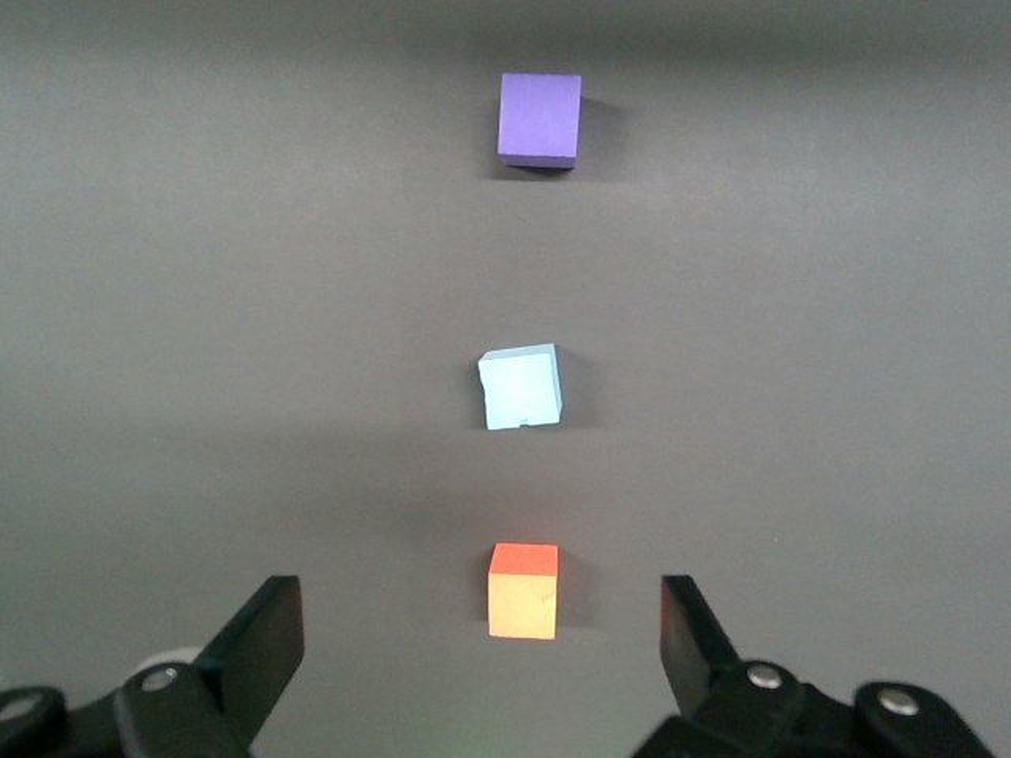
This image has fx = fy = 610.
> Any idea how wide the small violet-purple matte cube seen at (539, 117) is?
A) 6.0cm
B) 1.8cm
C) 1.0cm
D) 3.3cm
A) 6.0cm
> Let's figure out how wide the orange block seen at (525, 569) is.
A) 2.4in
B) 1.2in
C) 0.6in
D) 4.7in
A) 2.4in
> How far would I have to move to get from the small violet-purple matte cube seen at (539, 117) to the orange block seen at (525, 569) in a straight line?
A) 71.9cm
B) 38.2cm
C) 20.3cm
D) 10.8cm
B) 38.2cm
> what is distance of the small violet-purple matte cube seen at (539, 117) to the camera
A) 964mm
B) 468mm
B) 468mm
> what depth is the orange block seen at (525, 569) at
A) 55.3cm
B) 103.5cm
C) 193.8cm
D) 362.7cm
A) 55.3cm
